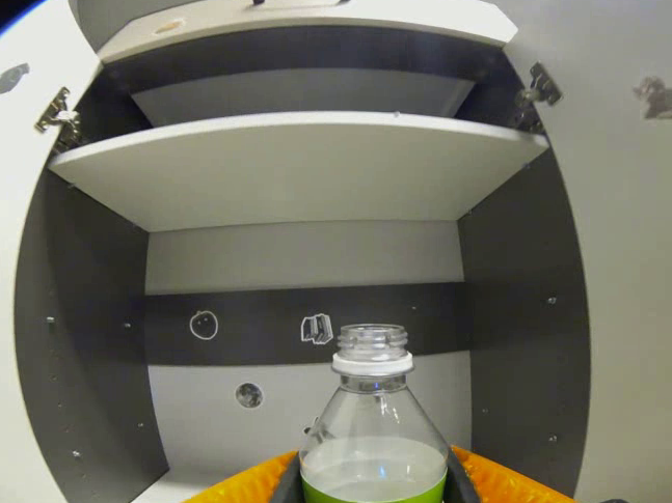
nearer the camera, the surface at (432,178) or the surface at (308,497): surface at (308,497)
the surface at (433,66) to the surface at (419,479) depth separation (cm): 26.0
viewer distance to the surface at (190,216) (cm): 43.8
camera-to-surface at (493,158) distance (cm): 30.6
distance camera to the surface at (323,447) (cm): 10.5
